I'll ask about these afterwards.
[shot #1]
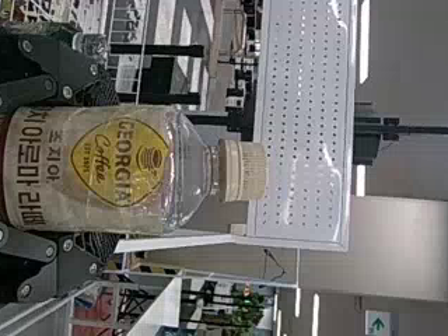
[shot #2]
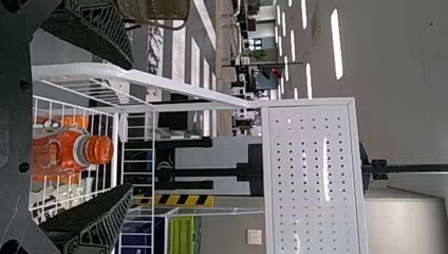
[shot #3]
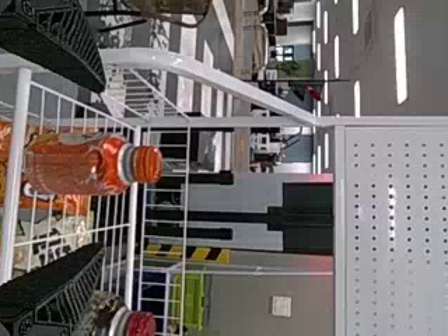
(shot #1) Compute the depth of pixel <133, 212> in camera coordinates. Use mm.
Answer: Around 121 mm.
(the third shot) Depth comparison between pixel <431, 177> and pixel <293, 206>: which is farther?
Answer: Pixel <293, 206>.
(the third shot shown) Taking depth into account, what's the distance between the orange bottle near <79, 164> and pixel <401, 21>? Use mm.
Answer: Around 4765 mm.
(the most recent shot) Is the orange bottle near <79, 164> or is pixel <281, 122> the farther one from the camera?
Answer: Pixel <281, 122>.
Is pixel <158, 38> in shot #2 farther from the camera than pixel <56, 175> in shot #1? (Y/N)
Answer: Y.
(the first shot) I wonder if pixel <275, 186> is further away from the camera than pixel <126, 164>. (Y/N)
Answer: Y.
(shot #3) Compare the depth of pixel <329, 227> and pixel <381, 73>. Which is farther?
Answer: Pixel <381, 73>.
